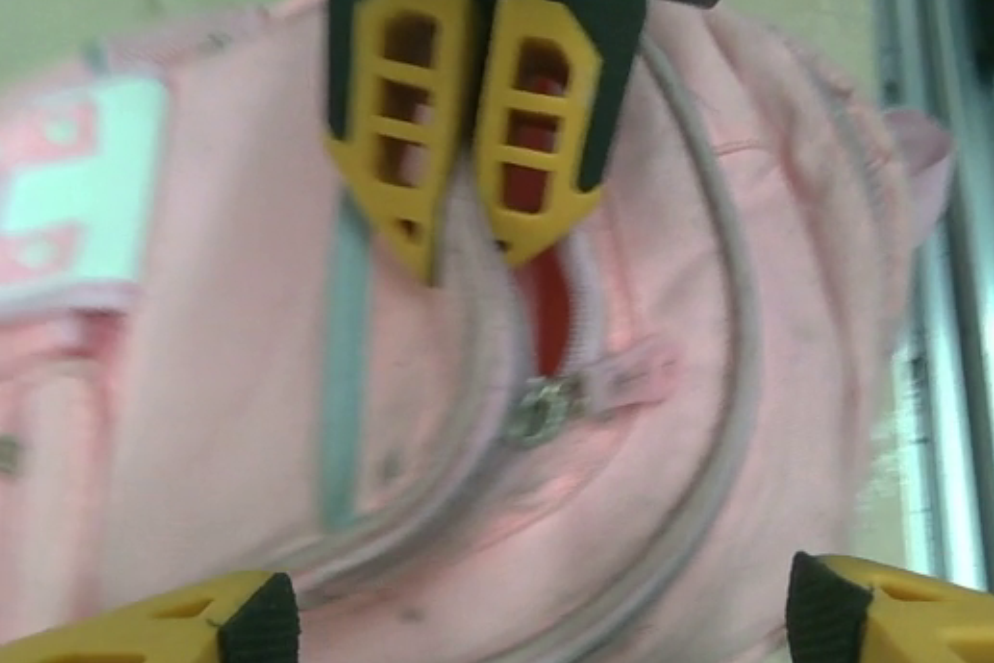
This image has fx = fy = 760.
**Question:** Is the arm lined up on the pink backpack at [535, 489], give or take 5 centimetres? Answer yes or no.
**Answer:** yes

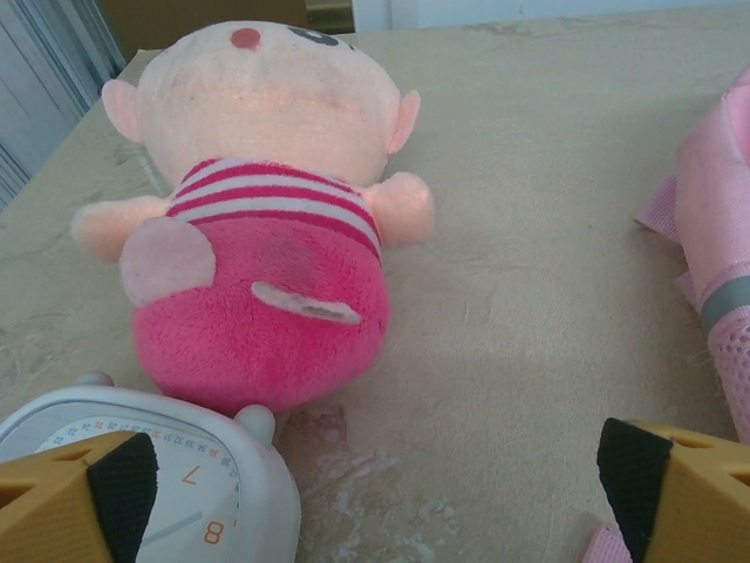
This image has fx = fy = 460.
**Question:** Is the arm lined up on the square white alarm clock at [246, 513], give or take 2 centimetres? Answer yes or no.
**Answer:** no

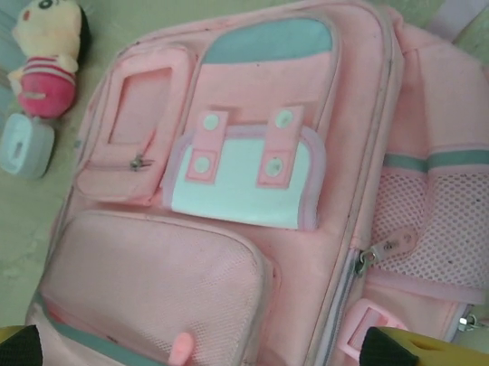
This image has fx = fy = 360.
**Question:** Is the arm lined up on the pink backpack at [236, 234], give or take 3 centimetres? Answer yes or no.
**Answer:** no

